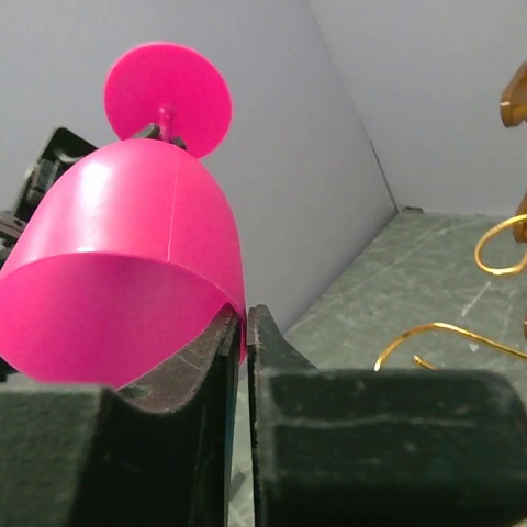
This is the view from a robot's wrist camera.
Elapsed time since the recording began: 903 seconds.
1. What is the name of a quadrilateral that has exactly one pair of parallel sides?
It is called a trapezoid, or a trapezium in British usage.
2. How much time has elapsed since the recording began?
903 seconds
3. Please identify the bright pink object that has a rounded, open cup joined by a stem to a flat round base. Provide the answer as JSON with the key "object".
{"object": "goblet"}
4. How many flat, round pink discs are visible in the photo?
One
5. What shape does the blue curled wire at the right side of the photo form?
A loop, but the wire is gold.
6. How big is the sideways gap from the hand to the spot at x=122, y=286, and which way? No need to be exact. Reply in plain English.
44 millimetres left to line up with the spot at x=122, y=286.
